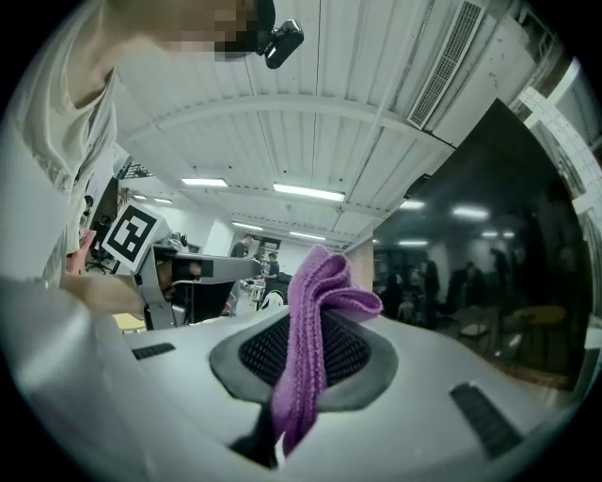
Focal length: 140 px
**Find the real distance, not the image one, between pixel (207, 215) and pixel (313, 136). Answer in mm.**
about 4239 mm

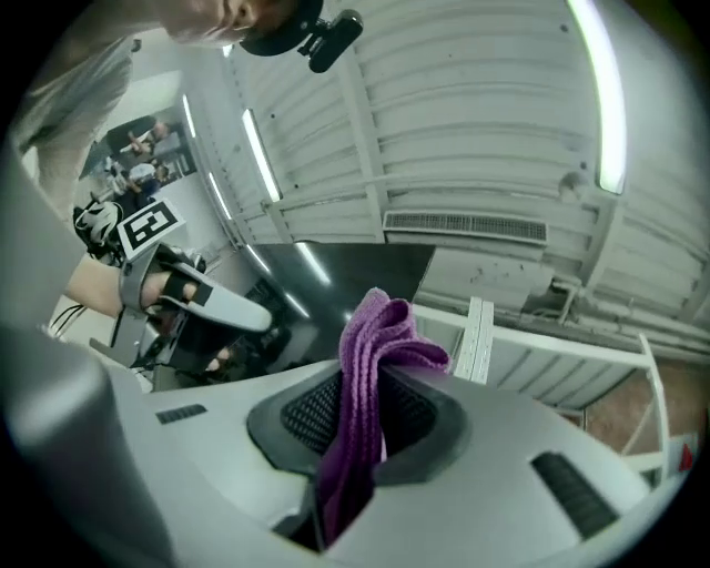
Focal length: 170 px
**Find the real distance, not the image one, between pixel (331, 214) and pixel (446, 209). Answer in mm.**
about 1379 mm

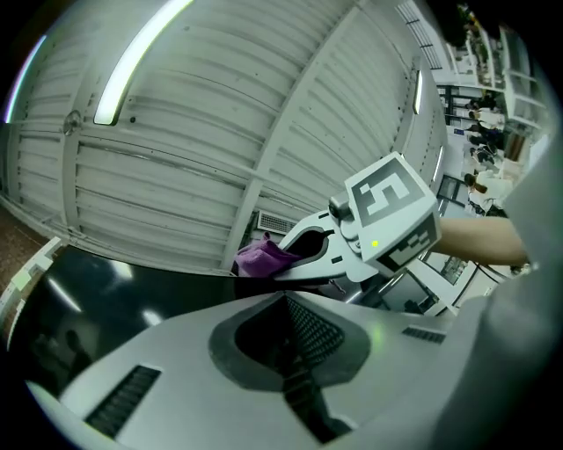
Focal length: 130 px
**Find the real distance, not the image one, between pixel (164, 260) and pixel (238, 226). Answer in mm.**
about 1009 mm

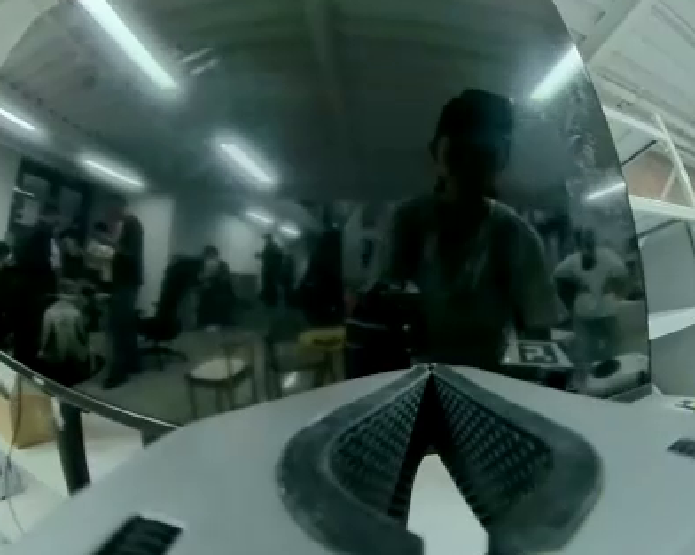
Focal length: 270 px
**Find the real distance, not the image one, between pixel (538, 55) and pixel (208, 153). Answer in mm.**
about 374 mm

